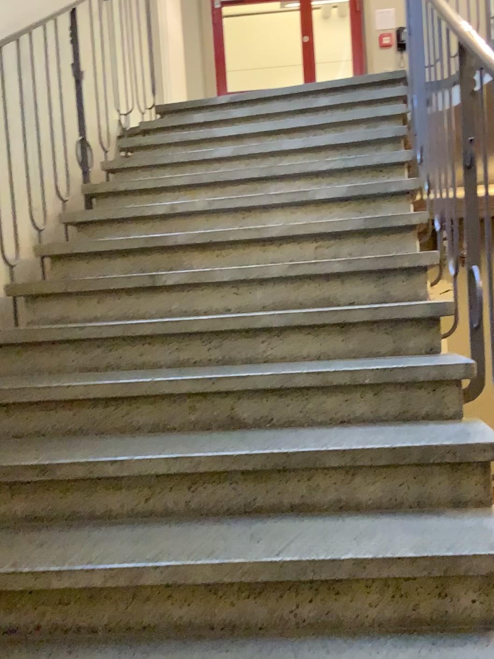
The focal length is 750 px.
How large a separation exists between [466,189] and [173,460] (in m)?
1.12

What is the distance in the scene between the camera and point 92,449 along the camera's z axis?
6.80 feet

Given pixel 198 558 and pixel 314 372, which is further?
pixel 314 372

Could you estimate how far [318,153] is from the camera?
3.71 meters

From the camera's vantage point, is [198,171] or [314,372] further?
[198,171]

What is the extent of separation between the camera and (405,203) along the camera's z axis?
10.2 feet

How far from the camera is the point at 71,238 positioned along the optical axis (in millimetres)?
3388

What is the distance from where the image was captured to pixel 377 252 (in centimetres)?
276

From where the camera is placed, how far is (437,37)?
2.55 metres

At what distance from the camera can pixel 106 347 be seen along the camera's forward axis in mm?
2589

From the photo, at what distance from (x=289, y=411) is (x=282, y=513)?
1.20 feet

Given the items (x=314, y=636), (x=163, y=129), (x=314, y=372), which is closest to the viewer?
(x=314, y=636)

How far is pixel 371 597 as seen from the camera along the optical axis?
155cm

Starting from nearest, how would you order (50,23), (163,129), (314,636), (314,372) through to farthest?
(314,636)
(314,372)
(50,23)
(163,129)

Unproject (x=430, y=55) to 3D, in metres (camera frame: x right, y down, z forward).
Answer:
(0.63, -0.95, 2.62)

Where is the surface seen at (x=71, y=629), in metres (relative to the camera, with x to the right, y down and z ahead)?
(-0.38, 0.65, 1.61)

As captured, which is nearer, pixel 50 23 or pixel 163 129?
pixel 50 23

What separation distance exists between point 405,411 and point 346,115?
2505mm

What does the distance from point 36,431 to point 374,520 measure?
41.5 inches

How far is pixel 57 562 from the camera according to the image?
1611mm

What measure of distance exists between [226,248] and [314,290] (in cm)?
50

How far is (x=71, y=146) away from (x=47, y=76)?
0.34 metres

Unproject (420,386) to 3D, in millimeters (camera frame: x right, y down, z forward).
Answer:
(494, 162, 2127)
